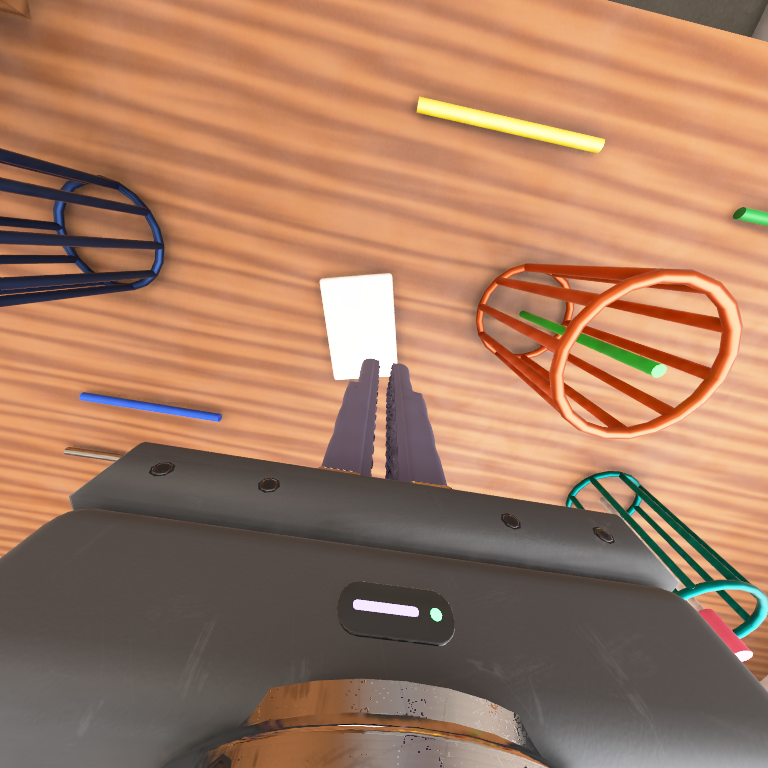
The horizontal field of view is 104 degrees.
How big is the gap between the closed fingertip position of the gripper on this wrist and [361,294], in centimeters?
8.1

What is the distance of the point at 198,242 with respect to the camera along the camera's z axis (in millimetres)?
238

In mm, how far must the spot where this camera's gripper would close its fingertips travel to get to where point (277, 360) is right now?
120

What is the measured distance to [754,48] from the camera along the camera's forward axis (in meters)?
0.19

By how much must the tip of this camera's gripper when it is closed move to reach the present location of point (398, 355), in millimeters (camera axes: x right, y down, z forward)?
(14, -21, 64)

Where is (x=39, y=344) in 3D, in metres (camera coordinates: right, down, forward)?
(-0.315, -0.036, 0.272)

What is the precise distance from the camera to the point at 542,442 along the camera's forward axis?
30.7 cm

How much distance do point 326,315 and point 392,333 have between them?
58 millimetres

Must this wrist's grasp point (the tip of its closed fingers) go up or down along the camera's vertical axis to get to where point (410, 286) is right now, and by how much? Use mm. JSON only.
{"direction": "up", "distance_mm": 77}

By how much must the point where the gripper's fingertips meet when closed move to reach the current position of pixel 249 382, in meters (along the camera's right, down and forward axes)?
(-0.128, 0.003, 0.076)

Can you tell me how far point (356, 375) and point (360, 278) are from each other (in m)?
0.09

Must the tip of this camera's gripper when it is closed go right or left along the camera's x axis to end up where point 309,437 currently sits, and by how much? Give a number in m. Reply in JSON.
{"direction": "left", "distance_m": 0.077}

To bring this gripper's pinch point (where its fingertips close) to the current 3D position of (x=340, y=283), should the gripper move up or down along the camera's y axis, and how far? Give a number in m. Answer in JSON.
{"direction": "up", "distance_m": 0.077}

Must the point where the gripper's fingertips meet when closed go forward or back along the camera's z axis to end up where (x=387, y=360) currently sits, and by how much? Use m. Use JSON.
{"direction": "forward", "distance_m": 0.060}

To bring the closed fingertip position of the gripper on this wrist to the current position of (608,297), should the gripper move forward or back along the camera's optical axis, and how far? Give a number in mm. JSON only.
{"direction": "back", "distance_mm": 85}

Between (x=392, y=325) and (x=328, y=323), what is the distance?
5.5 centimetres

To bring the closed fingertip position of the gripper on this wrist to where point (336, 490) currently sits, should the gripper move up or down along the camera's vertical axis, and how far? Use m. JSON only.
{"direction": "down", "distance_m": 0.030}

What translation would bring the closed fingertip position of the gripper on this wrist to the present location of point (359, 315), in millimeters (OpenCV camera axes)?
(-20, -53, 44)

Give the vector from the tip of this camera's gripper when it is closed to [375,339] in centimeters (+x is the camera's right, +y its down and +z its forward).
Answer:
(-0.7, -3.4, 5.2)

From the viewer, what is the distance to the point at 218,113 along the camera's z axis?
206mm
